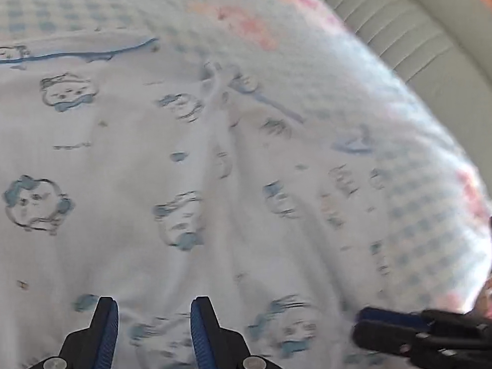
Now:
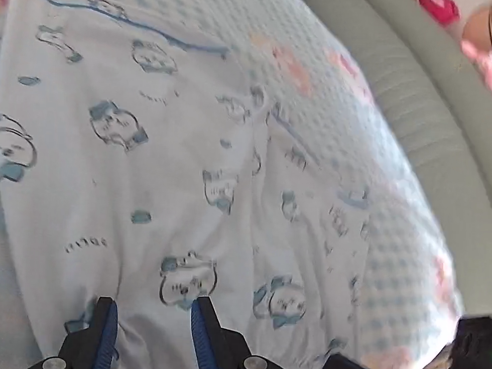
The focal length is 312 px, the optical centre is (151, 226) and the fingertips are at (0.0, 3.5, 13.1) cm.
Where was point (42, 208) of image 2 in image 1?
out of view
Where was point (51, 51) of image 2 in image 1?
out of view
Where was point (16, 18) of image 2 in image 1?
out of view
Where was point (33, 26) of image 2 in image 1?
out of view
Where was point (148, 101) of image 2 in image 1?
[68, 152]
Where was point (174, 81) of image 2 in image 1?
[98, 108]
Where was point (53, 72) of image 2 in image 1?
out of view
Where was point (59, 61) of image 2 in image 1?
out of view
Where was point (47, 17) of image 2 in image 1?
out of view
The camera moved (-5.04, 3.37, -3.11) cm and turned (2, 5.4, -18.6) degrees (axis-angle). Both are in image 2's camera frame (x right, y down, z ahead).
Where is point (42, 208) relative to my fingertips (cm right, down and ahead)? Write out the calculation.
In image 1: out of view, so can't triangulate
Estimated depth ≈ 13.4 cm
Right of the camera ≈ -4.9 cm
Down from the camera ≈ -0.8 cm
From the fingertips = (right, down, depth) − fingertips = (-4.9, -0.8, 13.4) − (0.0, 3.5, 13.1) = (-4.9, -4.3, 0.3) cm
Would the fingertips close on that exact spot? no
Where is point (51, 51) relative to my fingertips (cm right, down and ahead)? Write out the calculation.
In image 1: out of view, so can't triangulate
Estimated depth ≈ 17.1 cm
Right of the camera ≈ -6.5 cm
Down from the camera ≈ -11.3 cm
From the fingertips = (right, down, depth) − fingertips = (-6.5, -11.3, 17.1) − (0.0, 3.5, 13.1) = (-6.5, -14.8, 4.0) cm
Would the fingertips close on that exact spot? no
